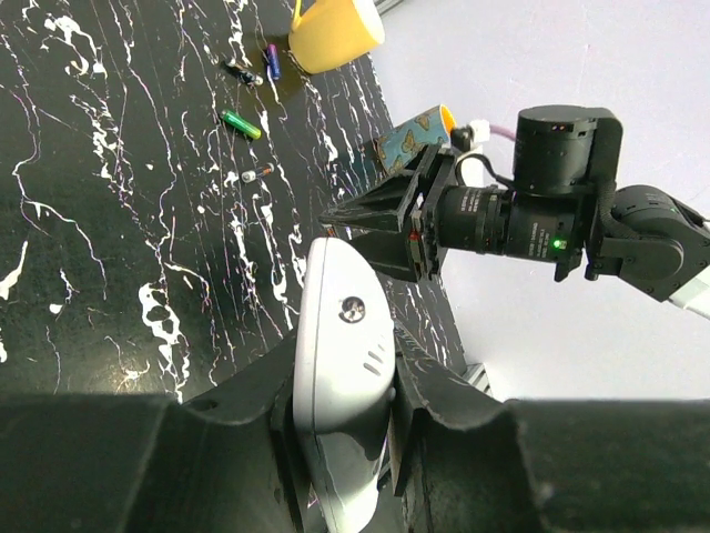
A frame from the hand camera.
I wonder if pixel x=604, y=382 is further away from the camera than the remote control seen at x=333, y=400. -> yep
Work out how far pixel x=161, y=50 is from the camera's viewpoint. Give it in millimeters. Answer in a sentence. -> In camera coordinates, pixel x=161, y=50 has a depth of 357 mm.
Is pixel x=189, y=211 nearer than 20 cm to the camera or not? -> nope
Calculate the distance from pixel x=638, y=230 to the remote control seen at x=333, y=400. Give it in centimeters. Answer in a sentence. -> The distance separating pixel x=638, y=230 and the remote control seen at x=333, y=400 is roughly 31.6 cm.
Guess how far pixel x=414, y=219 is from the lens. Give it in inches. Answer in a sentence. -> From the viewpoint of this photo, pixel x=414, y=219 is 13.7 in away.
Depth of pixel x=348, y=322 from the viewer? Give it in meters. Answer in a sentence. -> From the lens, pixel x=348, y=322 is about 0.086 m away.
